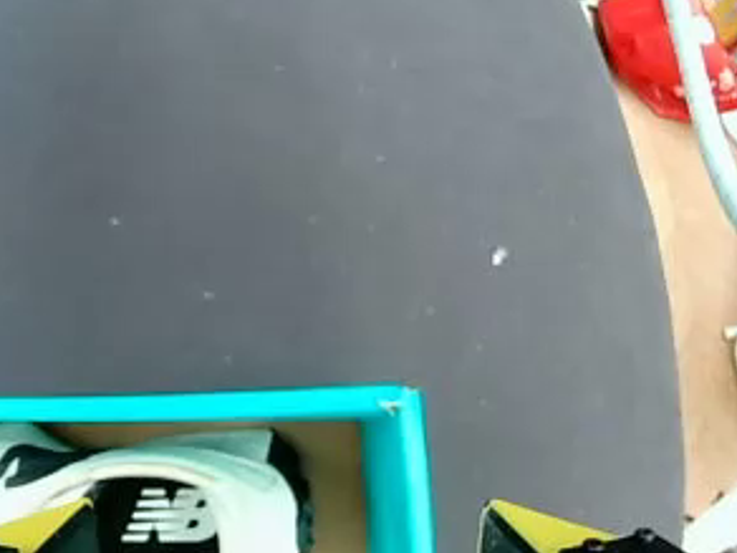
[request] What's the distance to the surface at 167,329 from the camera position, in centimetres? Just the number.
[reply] 31.2
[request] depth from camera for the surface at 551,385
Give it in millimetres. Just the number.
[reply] 332
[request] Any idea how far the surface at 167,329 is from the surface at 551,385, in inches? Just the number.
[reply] 9.8
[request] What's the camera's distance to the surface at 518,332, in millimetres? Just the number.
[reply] 338
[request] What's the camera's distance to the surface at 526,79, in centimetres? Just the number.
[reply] 38.7
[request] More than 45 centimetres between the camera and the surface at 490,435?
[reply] no
